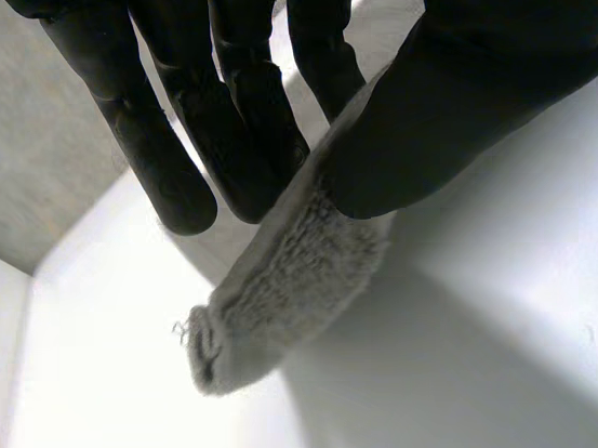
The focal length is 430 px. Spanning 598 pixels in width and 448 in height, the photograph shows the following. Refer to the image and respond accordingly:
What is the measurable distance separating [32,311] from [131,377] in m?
0.350

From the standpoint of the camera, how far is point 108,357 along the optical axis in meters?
0.366

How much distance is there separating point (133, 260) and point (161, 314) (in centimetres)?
12.5

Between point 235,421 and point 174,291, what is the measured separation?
0.488ft

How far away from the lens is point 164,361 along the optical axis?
1.008 feet

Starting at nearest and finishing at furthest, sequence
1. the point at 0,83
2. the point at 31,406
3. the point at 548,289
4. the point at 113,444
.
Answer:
1. the point at 548,289
2. the point at 113,444
3. the point at 31,406
4. the point at 0,83

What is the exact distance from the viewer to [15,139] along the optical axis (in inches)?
25.17

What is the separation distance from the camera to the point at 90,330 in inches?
16.53

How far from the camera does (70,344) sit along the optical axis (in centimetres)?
43.2

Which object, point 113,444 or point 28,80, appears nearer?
point 113,444

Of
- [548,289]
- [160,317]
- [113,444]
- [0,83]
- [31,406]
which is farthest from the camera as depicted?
[0,83]

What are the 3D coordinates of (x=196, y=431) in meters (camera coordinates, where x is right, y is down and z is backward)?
(-0.061, 0.123, -0.249)

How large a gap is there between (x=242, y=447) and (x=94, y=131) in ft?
2.003

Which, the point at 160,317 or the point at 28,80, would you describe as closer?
the point at 160,317

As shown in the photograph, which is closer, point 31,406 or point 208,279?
point 208,279

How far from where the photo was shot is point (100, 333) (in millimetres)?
402

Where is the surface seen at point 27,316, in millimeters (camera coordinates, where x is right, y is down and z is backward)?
(-377, 129, -587)

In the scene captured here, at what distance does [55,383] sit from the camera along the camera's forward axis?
1.322 feet

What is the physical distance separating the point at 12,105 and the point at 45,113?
43 mm

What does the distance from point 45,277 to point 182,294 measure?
41.2cm

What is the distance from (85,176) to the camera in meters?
0.700

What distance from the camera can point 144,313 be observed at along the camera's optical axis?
370 millimetres

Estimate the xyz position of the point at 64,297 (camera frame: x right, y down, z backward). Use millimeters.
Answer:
(-293, 91, -528)
